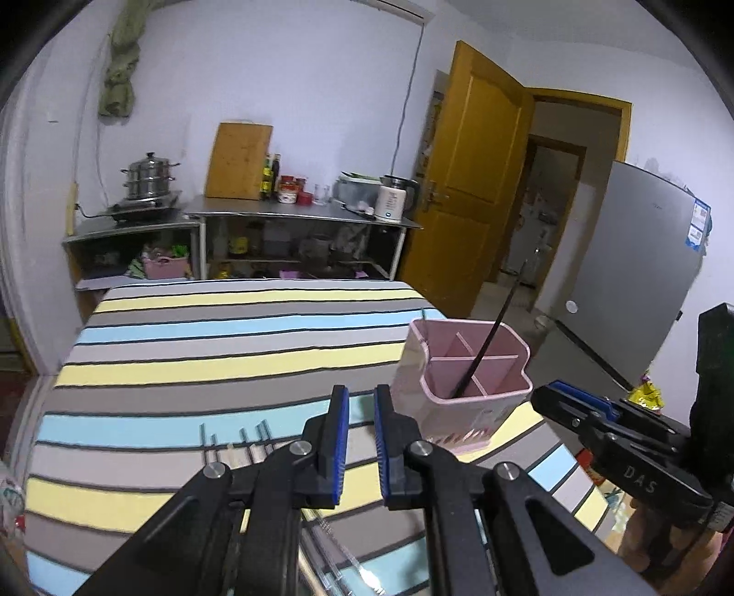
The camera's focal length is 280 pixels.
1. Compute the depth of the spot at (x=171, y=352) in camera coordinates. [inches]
14.2 inches
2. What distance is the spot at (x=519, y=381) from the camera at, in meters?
0.307 meters
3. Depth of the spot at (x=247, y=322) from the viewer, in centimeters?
47.2 centimeters
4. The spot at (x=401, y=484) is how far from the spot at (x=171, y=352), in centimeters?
42.4 centimeters
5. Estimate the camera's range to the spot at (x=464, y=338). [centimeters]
33.8 centimeters
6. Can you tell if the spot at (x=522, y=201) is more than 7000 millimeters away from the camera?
nope
